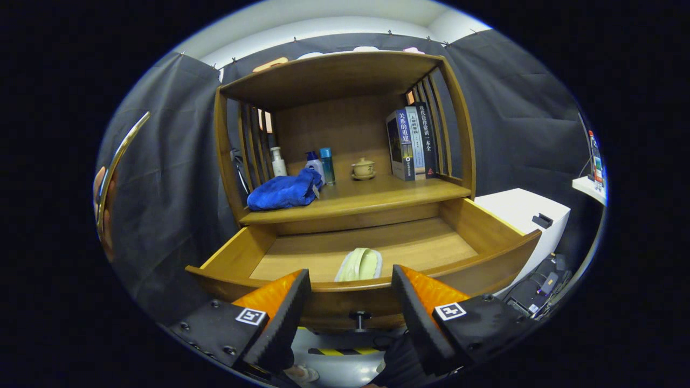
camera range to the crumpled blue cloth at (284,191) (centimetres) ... 40
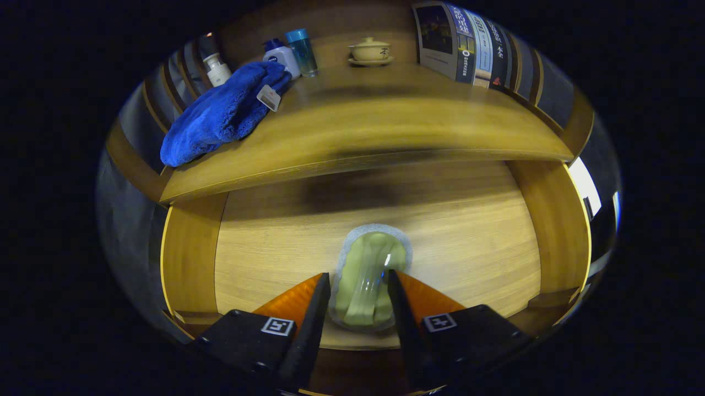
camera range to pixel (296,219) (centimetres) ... 24
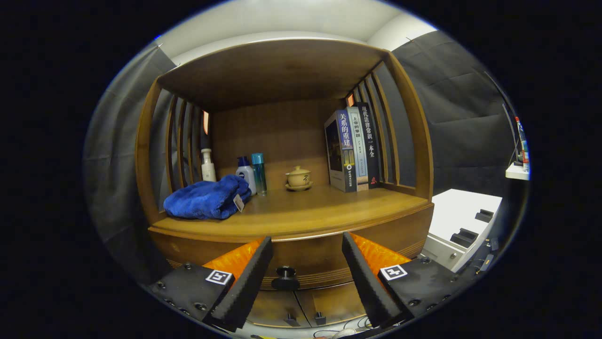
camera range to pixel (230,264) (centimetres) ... 8
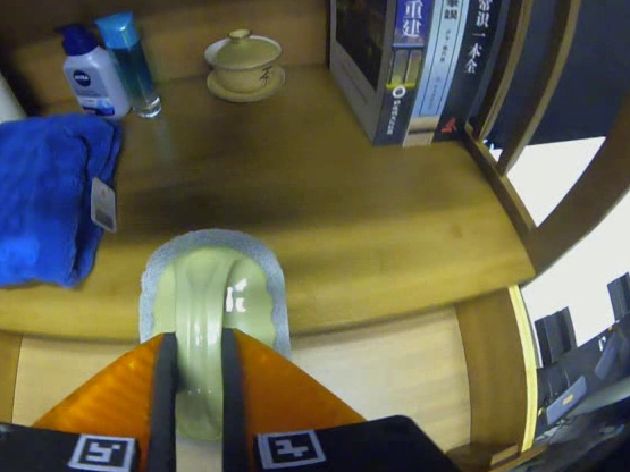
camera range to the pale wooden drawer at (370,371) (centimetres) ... 37
